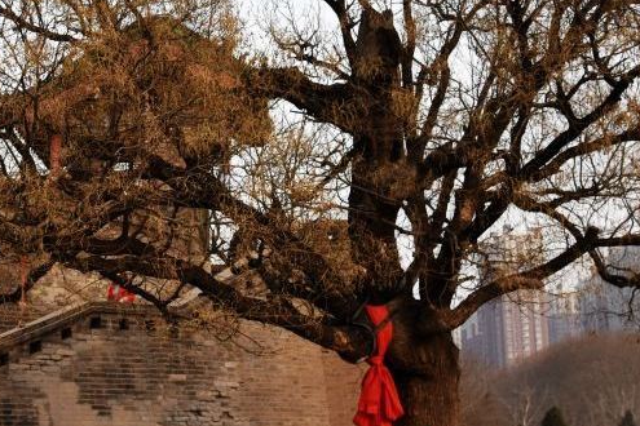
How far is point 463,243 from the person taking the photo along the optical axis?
10975 millimetres

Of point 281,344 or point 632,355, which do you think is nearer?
point 281,344

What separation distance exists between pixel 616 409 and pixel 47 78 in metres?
62.1

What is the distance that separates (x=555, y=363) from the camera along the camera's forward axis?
78639mm

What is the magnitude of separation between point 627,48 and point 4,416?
35.9ft

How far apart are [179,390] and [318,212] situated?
9.55 m

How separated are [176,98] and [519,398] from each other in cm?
7167

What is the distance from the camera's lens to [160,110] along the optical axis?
36.1 ft

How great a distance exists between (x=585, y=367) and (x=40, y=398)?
5958 cm

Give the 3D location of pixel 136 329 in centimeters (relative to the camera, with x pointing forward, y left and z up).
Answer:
(1895, 287, -183)

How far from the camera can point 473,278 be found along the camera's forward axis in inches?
441

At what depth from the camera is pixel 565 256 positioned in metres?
11.2

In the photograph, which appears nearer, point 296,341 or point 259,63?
point 259,63

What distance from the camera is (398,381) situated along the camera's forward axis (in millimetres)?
11763

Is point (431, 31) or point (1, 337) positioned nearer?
point (431, 31)

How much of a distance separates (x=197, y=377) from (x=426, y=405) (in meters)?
8.61

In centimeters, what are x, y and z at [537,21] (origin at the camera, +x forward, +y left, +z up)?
(1089, -197, 174)

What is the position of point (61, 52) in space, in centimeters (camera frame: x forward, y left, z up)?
(1124, 242, 151)

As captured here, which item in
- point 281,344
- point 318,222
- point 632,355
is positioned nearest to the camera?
point 318,222

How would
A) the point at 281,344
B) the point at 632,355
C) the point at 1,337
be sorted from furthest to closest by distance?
the point at 632,355
the point at 281,344
the point at 1,337

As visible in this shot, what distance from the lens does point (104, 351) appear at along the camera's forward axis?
18566 millimetres

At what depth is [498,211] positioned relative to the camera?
11.1m

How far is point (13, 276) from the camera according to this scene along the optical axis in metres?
20.4
